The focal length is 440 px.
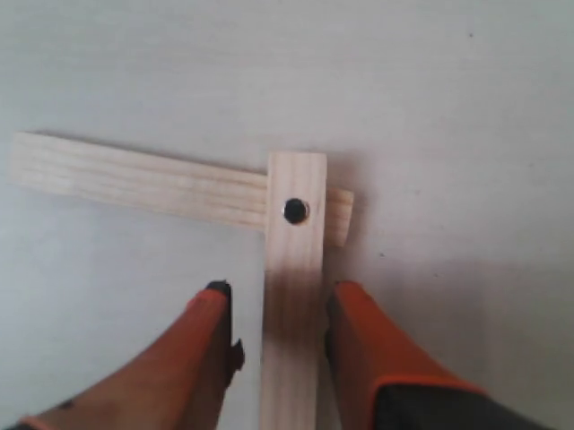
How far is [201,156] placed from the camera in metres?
0.142

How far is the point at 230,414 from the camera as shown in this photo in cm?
14.2

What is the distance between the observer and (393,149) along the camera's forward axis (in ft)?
0.464

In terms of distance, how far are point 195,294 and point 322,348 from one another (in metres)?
0.044

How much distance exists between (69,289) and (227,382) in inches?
2.59

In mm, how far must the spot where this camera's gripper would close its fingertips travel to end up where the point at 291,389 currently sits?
28

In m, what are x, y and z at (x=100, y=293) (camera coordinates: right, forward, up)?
(-0.060, 0.143, -0.031)

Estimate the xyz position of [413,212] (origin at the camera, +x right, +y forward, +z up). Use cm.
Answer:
(4.1, 14.2, -0.5)

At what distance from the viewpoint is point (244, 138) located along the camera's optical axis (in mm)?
142

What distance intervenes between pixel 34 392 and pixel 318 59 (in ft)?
0.463

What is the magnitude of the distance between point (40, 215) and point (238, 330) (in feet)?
0.240

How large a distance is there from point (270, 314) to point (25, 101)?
0.338 feet

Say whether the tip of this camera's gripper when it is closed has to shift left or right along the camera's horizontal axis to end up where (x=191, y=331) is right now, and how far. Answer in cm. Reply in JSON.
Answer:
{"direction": "left", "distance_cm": 1.8}

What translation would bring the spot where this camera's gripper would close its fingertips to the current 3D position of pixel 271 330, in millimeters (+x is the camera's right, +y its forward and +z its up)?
(-4, 10, -7)

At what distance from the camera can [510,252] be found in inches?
5.56

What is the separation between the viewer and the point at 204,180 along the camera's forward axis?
0.446ft

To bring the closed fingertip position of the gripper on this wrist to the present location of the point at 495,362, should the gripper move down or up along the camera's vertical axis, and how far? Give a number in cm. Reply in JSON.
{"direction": "down", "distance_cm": 2.1}

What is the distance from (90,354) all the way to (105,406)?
9.2cm

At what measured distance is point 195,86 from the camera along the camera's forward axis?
14.2 centimetres

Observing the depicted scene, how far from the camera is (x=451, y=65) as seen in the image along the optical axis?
0.463 ft

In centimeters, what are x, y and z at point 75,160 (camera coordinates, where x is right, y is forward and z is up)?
(-6.4, 13.5, 1.1)

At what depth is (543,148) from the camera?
141mm
